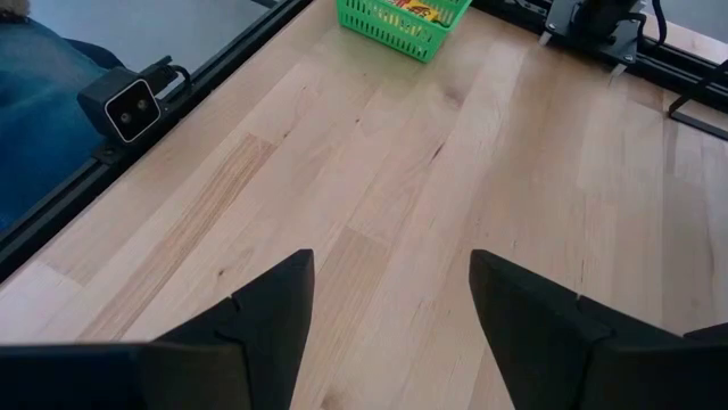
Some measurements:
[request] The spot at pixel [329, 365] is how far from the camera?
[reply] 10.2 inches
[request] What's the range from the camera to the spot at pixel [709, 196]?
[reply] 16.0 inches
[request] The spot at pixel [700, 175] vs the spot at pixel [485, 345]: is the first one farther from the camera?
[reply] yes
